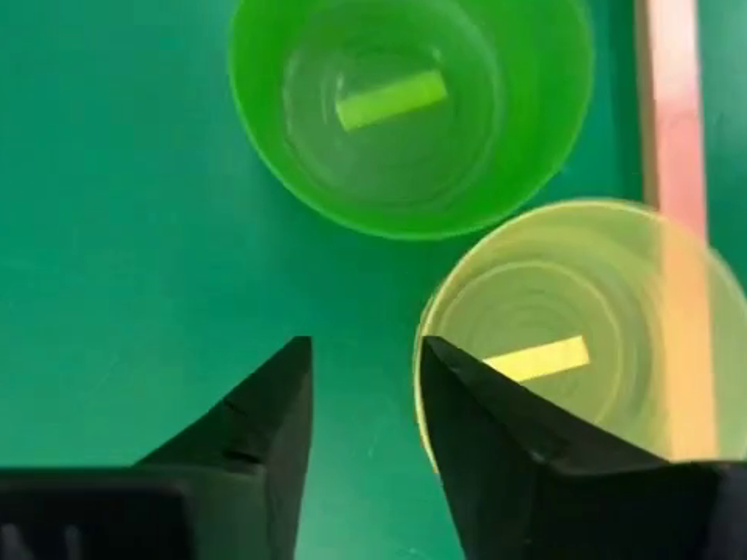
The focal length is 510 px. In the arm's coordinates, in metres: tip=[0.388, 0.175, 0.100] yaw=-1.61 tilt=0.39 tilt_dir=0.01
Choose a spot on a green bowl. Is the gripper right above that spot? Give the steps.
Green bowl: pixel (411, 101)
Where the gripper would land: (358, 332)
Error right in the picture ≈ 0.020 m
Error up in the picture ≈ 0.094 m
Picture right, in the arm's axes = (cos(yaw), sin(yaw)) = (cos(-1.61), sin(-1.61)) = (-0.039, -0.999)
Picture up, in the arm's axes = (-sin(yaw), cos(yaw)) = (0.999, -0.039)
Move = error right * picture right + error up * picture up = 0.020 * (-0.039, -0.999) + 0.094 * (0.999, -0.039) = (0.093, -0.024) m
Target = tip + move = (0.388, 0.175) + (0.093, -0.024) = (0.481, 0.151) m
Distance to move = sqrt(0.093^2 + (-0.024)^2) = 0.096 m
Lined up (within 0.02 m)? 0.096 >= 0.02, so no
